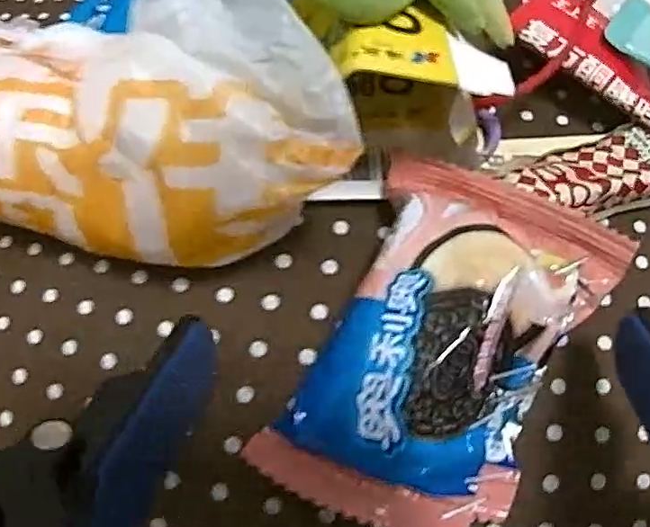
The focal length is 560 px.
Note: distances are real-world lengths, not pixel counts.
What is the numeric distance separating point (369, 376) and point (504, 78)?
7.0 centimetres

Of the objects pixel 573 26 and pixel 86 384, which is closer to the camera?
pixel 86 384

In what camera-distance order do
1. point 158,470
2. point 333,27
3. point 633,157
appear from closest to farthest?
point 158,470 < point 333,27 < point 633,157

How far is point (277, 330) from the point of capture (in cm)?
13.2

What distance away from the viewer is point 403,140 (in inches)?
5.20

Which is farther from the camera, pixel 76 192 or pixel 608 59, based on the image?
pixel 608 59

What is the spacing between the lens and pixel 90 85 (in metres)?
0.10

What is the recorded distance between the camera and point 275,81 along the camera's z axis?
10.0 cm

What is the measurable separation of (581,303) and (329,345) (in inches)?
2.15

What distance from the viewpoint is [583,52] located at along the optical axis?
144 millimetres

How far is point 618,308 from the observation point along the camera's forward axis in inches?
5.06

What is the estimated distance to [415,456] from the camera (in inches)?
4.07

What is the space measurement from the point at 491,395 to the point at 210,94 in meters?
0.08

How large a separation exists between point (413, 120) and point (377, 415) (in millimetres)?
68

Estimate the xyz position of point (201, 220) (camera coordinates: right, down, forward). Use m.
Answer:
(-0.025, -0.008, 0.110)

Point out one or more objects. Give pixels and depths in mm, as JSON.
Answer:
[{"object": "checkered wrapper", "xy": [599, 172], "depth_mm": 134}, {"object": "yellow packet", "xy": [401, 73], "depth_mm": 102}]

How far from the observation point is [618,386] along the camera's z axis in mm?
120

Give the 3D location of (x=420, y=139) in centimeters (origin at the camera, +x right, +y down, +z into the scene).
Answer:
(2.3, -3.0, 13.0)
